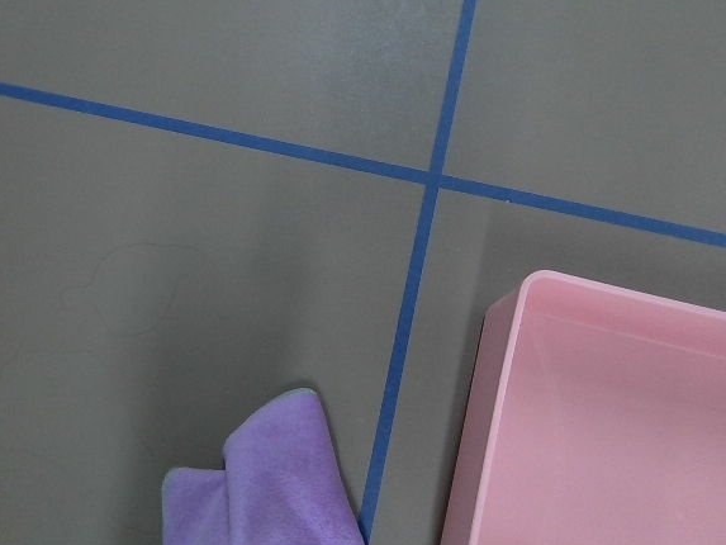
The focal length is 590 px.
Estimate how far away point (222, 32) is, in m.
0.458
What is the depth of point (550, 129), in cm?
44.3
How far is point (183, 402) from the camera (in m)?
0.413
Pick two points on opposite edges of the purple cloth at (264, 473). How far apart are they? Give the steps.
Actual size ≈ 11.3 cm
Endpoints: (169, 473), (338, 473)
Size in pixels = 338 - 169 = 169 px
